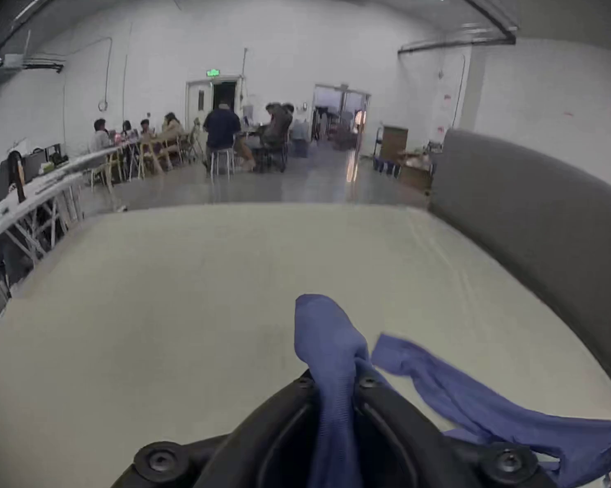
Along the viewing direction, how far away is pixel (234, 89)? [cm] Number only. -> 532.6
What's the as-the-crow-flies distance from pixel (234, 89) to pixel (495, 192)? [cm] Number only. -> 662.3
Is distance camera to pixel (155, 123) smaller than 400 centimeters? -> No.
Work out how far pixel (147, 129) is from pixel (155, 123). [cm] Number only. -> 114.7
